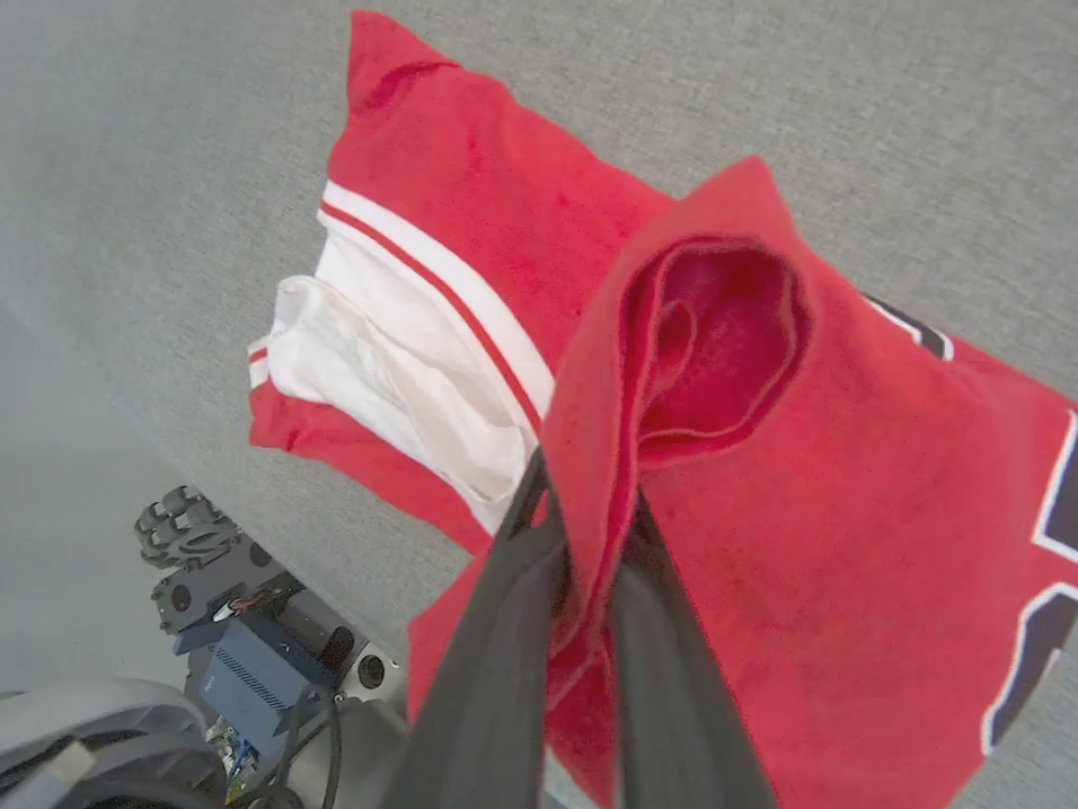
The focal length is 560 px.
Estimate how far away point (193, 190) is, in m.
0.249
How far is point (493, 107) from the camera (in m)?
0.182
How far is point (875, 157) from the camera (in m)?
0.162
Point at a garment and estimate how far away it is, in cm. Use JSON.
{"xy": [885, 486], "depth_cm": 13.8}
